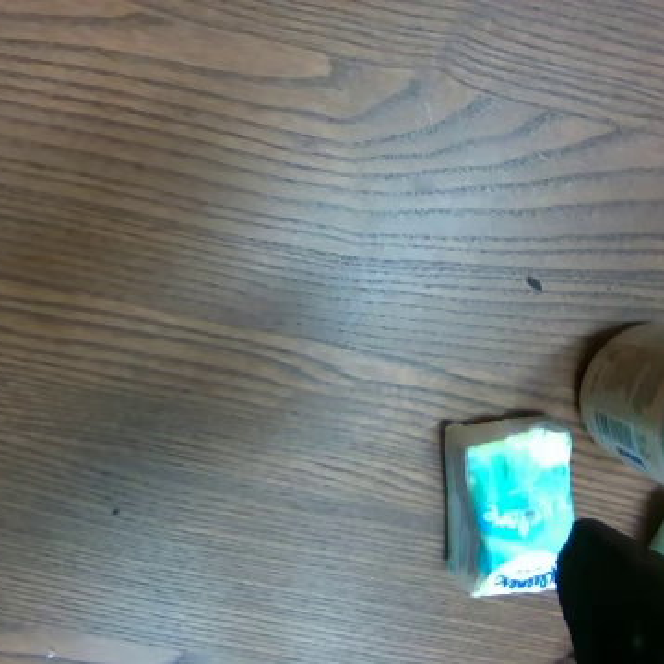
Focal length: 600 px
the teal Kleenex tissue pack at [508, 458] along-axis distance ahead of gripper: 13.3 centimetres
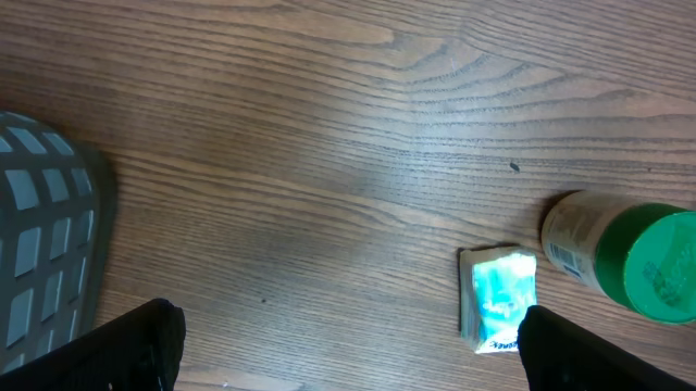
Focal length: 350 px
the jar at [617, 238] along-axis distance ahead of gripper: 9.9 centimetres
